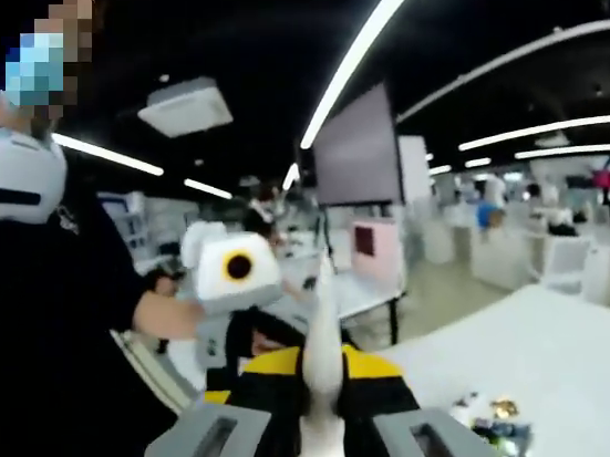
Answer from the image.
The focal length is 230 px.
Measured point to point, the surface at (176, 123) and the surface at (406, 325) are 130.9in apart.
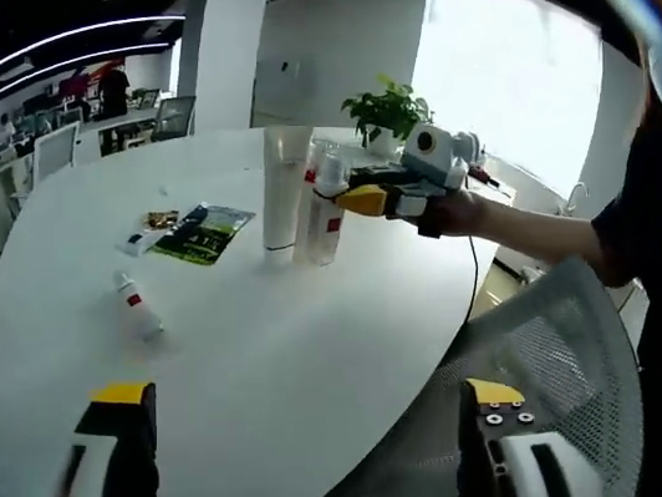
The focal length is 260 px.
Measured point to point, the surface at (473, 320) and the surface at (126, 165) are 38.3in apart.
